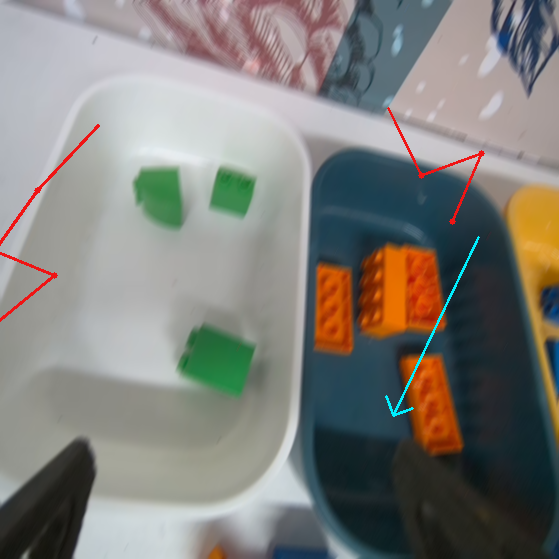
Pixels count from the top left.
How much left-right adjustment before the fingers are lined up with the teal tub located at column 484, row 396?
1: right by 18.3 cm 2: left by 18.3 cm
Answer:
1: right by 18.3 cm
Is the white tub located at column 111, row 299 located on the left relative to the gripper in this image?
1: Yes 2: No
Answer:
1: Yes
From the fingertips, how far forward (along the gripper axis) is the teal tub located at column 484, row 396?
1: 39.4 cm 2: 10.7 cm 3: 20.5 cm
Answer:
2: 10.7 cm
